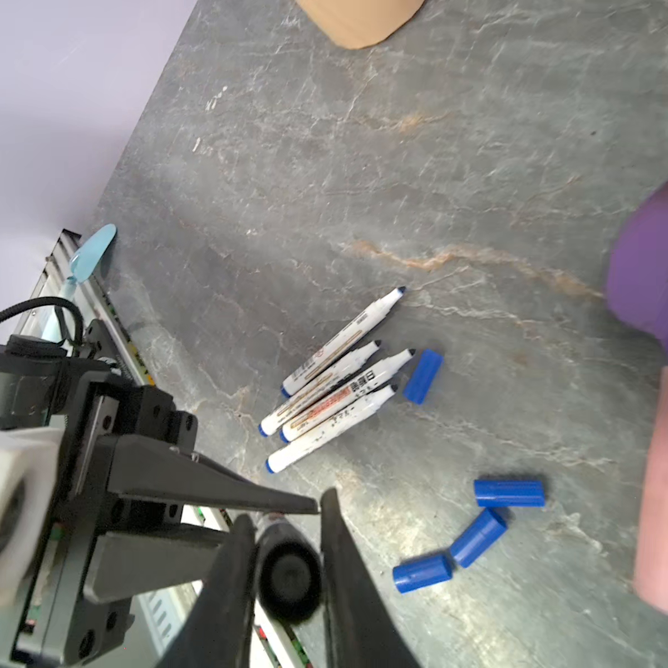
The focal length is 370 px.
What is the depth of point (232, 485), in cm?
14.8
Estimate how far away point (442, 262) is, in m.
0.27
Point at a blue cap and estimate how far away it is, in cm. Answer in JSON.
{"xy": [488, 527], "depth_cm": 21.2}
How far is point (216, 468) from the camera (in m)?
0.17
